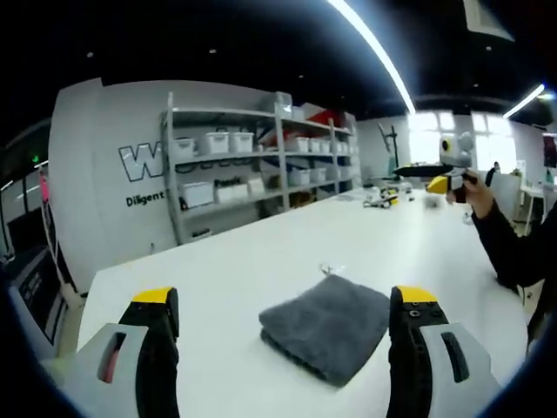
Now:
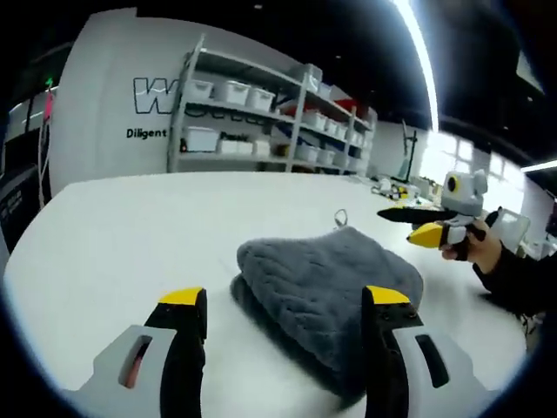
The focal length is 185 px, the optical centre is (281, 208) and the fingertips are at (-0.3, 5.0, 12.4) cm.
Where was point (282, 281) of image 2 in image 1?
[285, 329]
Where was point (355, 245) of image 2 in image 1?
[333, 289]
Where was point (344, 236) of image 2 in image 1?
[326, 284]
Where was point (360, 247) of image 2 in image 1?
[336, 291]
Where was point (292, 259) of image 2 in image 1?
[290, 314]
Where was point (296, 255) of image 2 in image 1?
[292, 311]
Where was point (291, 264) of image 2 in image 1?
[290, 317]
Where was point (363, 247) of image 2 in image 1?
[338, 290]
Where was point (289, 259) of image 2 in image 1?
[288, 314]
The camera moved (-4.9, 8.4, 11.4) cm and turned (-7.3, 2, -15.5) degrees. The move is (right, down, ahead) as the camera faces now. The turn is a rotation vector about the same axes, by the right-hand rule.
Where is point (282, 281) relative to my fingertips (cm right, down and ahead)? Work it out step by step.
Same point in image 1: (285, 329)
Lens distortion: too large to triangulate
Depth by eye ~ 14.7 cm
Right of the camera ~ 0.0 cm
Down from the camera ~ 6.1 cm
From the fingertips = (right, down, depth) - fingertips = (0.0, 6.1, 14.7) - (-0.3, 5.0, 12.4) = (0.3, 1.1, 2.3) cm
Is that point where the fingertips would close? no
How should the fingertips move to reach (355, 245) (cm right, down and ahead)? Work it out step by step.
Same point in image 1: (333, 289)
Lens distortion: small
Without the rotation = (333, 289) rotated by (7.3, -2, 15.5) degrees = (305, 271)
Disparity in x = 305 - 355 = -50 px
Pixels from centre = 305 - 281 = 24 px
Depth = (focal length * move right - pixels from centre * move ahead) / disparity = (185 * (-4.9) - 24 * 11.4) / (-50) = (-906.5 - 273.6) / (-50) = -1180.1 / (-50) = 23.6 cm
Right of the camera ~ 10.1 cm
Down from the camera ~ 5.0 cm
From the fingertips = (right, down, depth) - fingertips = (10.1, 5.0, 23.6) - (-0.3, 5.0, 12.4) = (10.4, 0.0, 11.2) cm
Is that point where the fingertips would close? no
